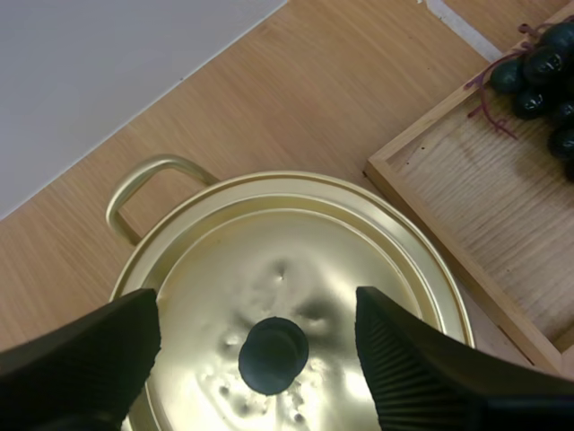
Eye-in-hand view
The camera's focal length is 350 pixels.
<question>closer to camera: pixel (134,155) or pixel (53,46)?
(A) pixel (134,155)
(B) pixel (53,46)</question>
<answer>B</answer>
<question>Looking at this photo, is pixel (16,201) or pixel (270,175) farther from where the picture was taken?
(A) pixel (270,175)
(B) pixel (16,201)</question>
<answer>B</answer>
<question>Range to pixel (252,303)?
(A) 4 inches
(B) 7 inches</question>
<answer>B</answer>
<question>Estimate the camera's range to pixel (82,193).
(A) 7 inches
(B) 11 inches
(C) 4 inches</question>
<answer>B</answer>
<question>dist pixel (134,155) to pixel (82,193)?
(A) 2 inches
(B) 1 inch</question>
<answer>A</answer>
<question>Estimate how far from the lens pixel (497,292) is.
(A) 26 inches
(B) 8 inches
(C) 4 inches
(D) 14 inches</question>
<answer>B</answer>
